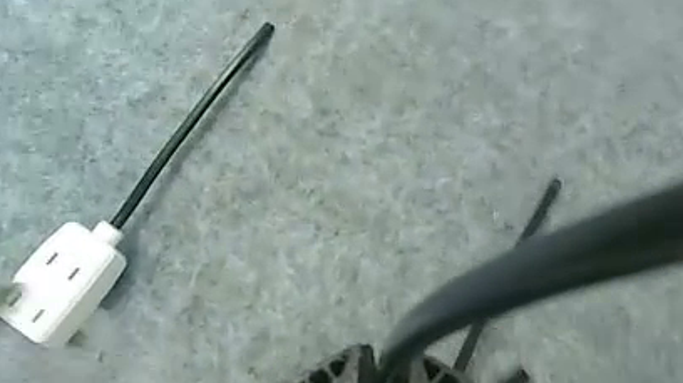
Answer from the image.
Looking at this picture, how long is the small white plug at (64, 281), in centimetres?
6 centimetres
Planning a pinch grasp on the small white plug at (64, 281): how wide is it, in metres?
0.04 metres
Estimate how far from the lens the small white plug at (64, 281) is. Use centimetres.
32 centimetres
